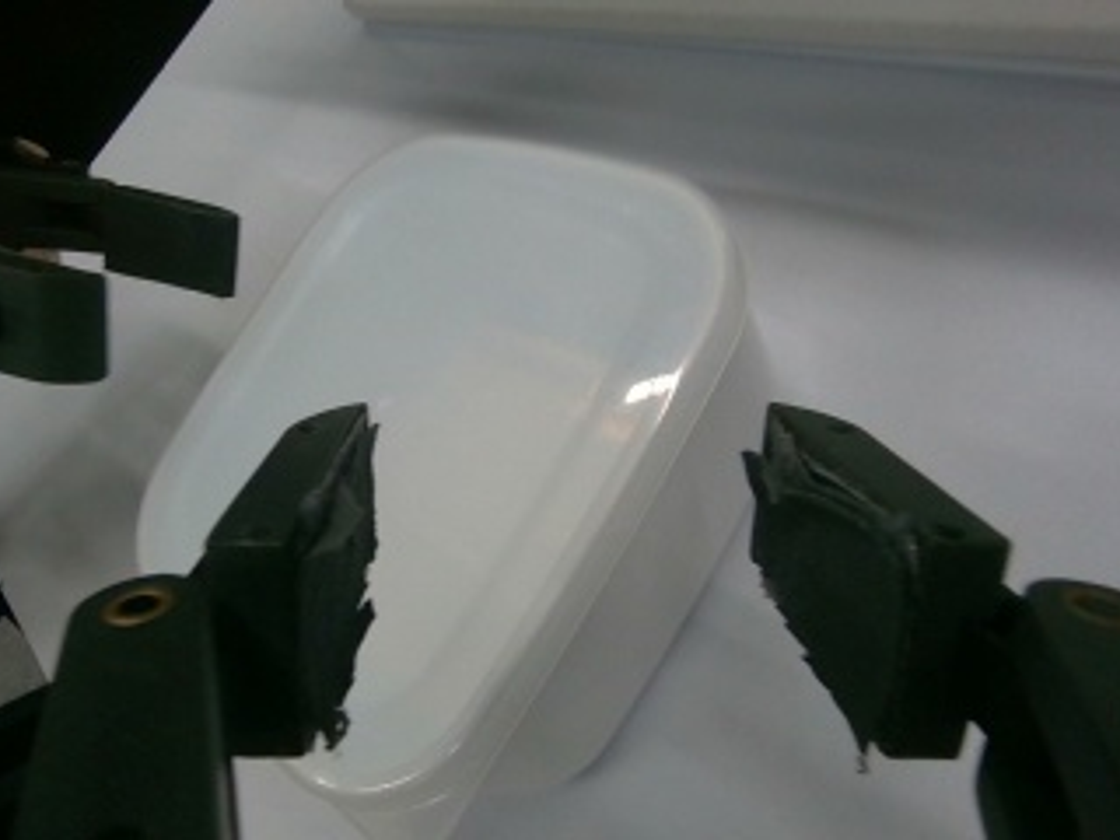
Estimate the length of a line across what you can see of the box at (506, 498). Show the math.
Physical size ≈ 12.3 cm
Endpoints: (248, 326), (685, 618)
Apparent size = √((685 - 248)² + (618 - 326)²) = 526 px
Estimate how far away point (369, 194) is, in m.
0.184
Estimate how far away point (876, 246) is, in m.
0.181
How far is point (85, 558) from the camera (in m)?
0.291
